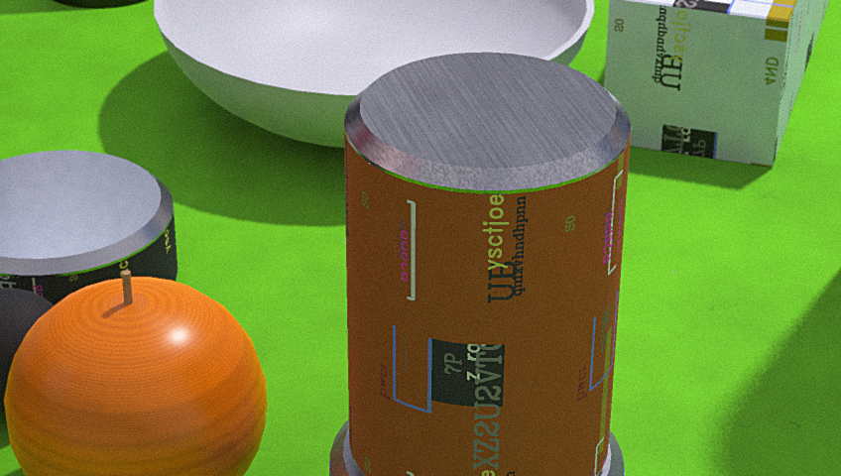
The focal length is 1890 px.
[request] Would you say the can near (483, 267) is behind the bowl near (345, 49), depth-wise, from the camera's view?
[reply] no
[request] Distance from the can near (483, 267) to the bowl near (345, 49)? Reply in plain English.
[reply] I get 39.2 cm.
[request] Please tell me the depth of the spot at pixel (189, 32) as seen from the camera. Reply in plain English.
[reply] Maybe 80.7 cm.
[request] Between the spot at pixel (424, 280) and the spot at pixel (64, 452), what's the distance? Reply in plain English.
[reply] 12.4 cm or so.
[request] 100 cm — is the spot at pixel (297, 293) closer than that to the camera?
[reply] yes
[request] Quick one: depth of the spot at pixel (448, 241)? Reply in plain English.
[reply] Close to 46.7 cm.
[request] How far is the spot at pixel (545, 276) from where the picture was taken? Reply in plain English.
[reply] The camera is 47.4 cm from the spot at pixel (545, 276).
